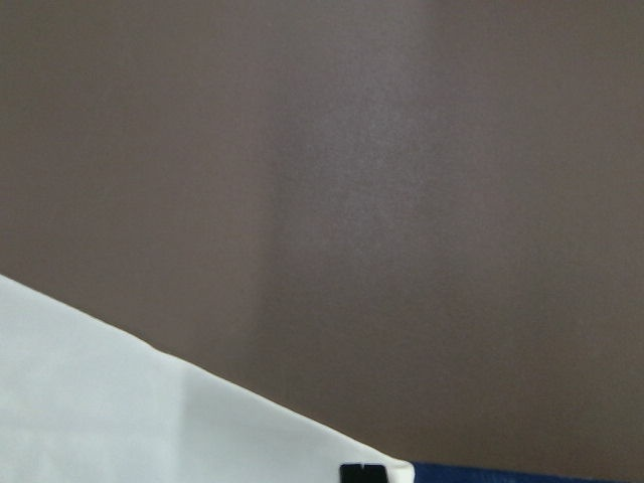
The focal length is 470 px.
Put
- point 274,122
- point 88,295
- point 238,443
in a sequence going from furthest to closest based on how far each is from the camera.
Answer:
point 274,122 > point 88,295 > point 238,443

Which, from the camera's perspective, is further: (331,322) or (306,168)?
(306,168)

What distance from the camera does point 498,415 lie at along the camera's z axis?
0.169 metres

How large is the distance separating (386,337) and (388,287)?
0.79 inches

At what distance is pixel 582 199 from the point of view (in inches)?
7.62

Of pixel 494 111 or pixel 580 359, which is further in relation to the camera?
pixel 494 111

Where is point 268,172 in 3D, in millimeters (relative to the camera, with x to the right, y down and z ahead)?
(-24, -30, 206)

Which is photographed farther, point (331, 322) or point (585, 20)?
point (585, 20)

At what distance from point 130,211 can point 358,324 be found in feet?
0.363

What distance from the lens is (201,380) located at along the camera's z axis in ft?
0.587

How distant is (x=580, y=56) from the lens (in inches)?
8.50

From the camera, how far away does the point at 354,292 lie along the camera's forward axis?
18.7 cm

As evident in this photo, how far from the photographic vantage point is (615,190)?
0.194 metres

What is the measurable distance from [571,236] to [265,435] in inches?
5.64

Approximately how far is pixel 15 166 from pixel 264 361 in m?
0.149

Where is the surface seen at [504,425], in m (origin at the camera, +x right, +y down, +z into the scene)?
(0.066, 0.067, 0.168)

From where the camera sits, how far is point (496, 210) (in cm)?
19.4

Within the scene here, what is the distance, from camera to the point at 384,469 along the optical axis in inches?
6.44

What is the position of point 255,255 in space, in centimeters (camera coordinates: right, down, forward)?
(-2.8, 0.6, 19.4)

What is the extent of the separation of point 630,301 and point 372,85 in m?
0.141

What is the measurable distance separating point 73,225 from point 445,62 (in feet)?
0.605

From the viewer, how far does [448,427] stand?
0.554 ft

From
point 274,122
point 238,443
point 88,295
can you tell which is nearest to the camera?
point 238,443
